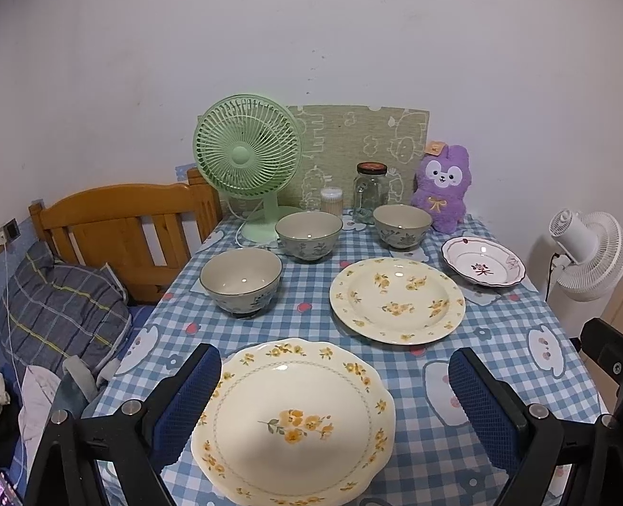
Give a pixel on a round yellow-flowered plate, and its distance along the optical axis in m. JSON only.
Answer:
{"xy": [397, 300], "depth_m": 0.446}

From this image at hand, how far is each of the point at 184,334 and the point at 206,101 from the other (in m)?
0.575

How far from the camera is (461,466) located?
0.691 ft

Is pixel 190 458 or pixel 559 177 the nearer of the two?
pixel 190 458

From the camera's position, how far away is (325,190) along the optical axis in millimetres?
707

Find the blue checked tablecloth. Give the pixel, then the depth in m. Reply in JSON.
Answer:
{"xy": [316, 312], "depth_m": 0.440}

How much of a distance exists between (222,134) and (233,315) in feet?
1.042

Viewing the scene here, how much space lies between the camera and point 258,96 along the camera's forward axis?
458mm

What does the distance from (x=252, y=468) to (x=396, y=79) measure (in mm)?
774

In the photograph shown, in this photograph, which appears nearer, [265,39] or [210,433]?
[210,433]

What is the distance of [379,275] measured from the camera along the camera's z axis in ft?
1.594

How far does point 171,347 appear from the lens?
0.386m

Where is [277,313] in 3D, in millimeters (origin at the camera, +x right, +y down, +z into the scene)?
(-54, 94, 445)

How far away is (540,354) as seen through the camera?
314 millimetres

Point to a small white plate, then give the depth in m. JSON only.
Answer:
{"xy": [482, 261], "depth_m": 0.529}

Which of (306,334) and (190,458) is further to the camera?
(306,334)

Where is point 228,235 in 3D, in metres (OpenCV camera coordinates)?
(-0.199, -0.043, 0.684)

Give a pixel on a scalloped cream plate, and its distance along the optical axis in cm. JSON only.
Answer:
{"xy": [292, 420], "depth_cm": 28.0}

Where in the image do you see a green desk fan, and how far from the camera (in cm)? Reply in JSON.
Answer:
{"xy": [249, 160], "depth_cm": 50.9}

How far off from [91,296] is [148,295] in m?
0.240

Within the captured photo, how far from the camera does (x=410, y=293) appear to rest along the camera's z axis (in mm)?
456

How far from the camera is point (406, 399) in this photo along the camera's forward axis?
29.7 centimetres
